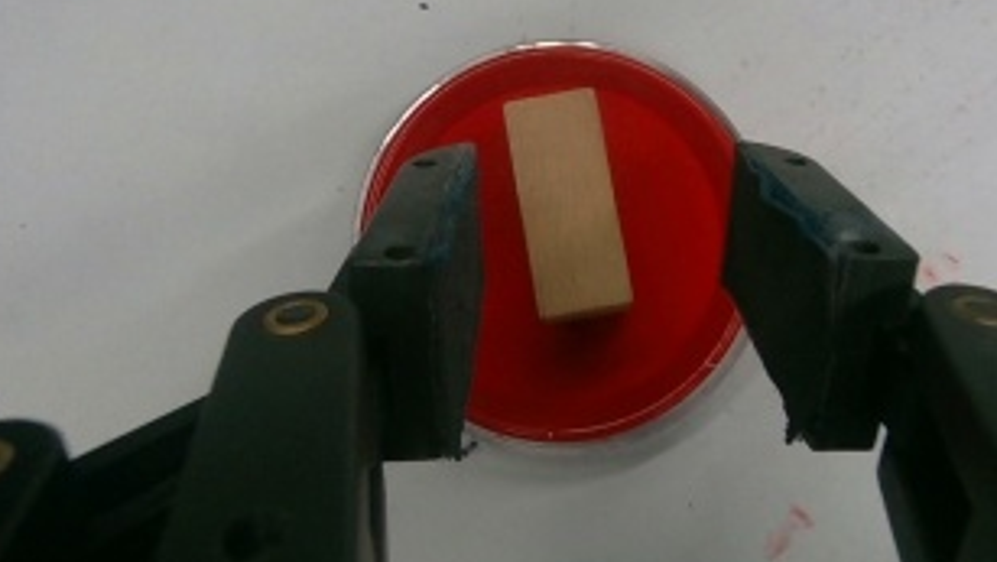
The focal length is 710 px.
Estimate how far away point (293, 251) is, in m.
0.151
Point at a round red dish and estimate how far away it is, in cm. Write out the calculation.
Pixel: (667, 261)
Opposite edges: (483, 63), (672, 407)
Apparent size = sqrt((672 - 483)^2 + (407 - 63)^2) = 393 px
Physical size: about 7.5 cm
Distance = focal length * physical size / apparent size = 710 * 7.5 / 393 = 13.5 cm
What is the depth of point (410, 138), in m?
0.137
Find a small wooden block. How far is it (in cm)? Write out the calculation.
Pixel: (569, 203)
Opposite edges: (548, 96), (587, 317)
Apparent size = sqrt((587 - 548)^2 + (317 - 96)^2) = 224 px
Physical size: about 4.0 cm
Distance = focal length * physical size / apparent size = 710 * 4.0 / 224 = 12.7 cm
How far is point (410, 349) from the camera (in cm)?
7.6
